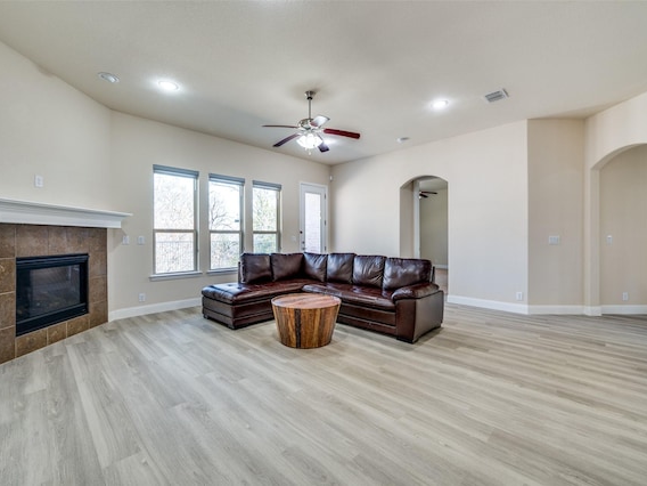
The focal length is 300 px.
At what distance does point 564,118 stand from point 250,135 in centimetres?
499

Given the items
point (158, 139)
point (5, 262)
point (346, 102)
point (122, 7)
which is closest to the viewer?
point (122, 7)

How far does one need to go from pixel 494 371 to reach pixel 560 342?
54.0 inches

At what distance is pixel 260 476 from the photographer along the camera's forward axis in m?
1.53

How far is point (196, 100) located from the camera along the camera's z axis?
155 inches

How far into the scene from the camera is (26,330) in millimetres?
3082

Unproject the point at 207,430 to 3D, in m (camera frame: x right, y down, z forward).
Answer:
(-0.73, 1.18, 1.88)

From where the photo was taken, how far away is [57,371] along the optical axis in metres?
2.69

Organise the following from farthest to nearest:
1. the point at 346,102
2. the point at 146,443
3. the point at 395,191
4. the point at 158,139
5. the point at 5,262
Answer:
the point at 395,191 → the point at 158,139 → the point at 346,102 → the point at 5,262 → the point at 146,443

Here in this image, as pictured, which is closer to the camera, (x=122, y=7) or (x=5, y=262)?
(x=122, y=7)

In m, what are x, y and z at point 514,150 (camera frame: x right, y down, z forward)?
(3.03, -1.47, 4.78)

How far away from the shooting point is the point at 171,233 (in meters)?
4.93

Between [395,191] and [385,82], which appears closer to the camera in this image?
[385,82]

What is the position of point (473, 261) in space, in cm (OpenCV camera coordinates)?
(262, 33, 526)

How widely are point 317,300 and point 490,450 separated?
2211 millimetres

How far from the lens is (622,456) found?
5.49 feet

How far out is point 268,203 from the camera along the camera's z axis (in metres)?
6.26

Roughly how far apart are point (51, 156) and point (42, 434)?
2.98 metres

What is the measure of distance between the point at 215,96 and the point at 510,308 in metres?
5.37

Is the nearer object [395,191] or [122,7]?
[122,7]

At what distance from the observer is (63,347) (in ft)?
10.7

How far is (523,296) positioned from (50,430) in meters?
5.66

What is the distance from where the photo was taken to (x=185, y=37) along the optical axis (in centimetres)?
268
